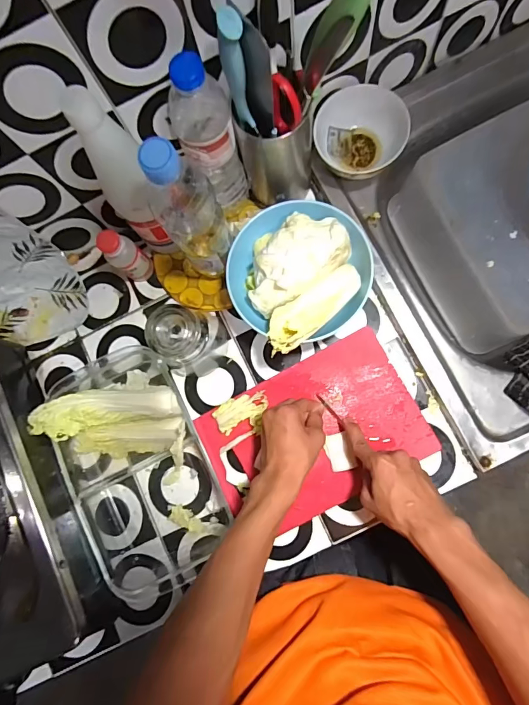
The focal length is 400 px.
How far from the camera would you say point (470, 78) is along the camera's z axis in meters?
0.552

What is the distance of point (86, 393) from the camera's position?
522 millimetres

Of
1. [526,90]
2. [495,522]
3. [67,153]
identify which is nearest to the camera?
[67,153]

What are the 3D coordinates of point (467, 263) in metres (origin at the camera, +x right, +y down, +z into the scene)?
(0.253, -0.111, 0.497)

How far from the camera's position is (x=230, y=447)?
527mm

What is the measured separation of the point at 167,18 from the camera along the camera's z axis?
1.139ft

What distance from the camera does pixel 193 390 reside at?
553 millimetres

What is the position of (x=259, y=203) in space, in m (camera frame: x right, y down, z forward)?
(-0.007, -0.210, 0.562)

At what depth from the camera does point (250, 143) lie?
1.453ft

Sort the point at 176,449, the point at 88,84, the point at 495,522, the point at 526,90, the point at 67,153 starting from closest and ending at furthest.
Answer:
the point at 88,84, the point at 67,153, the point at 176,449, the point at 526,90, the point at 495,522

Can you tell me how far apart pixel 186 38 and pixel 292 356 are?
1.183 feet

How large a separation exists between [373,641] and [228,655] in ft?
0.451

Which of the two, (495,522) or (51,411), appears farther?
(495,522)

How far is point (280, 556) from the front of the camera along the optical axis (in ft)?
1.651

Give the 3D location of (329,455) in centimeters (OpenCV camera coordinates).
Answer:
(8.3, 13.1, 50.8)

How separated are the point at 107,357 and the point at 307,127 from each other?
1.262 ft

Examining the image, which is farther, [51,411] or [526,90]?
[526,90]

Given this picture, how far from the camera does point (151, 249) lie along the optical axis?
1.885 ft

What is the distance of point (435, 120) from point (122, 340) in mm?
538

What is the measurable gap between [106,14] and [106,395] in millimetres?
389

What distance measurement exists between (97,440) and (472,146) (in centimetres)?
61.8

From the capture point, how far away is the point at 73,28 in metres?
0.322
